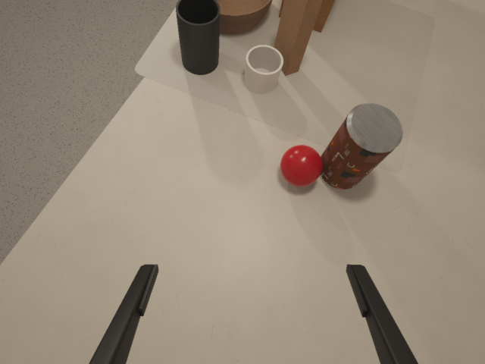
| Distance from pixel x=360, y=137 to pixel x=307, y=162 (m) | 0.079 |
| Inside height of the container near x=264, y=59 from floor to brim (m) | 0.045 |
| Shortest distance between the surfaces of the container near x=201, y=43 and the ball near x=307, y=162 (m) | 0.187 |
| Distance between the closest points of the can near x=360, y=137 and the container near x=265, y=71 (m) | 0.129 |
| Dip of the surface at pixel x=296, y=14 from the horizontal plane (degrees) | 90 |
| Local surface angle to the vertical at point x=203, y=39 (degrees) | 0 |
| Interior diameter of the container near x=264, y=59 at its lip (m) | 0.049 |
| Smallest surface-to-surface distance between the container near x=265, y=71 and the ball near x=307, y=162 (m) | 0.114 |
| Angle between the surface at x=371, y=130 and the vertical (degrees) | 90 |
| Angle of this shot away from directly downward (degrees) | 23 |
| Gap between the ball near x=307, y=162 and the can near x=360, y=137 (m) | 0.004 |
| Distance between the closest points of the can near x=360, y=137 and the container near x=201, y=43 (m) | 0.219 |
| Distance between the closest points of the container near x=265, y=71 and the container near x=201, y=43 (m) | 0.046 |
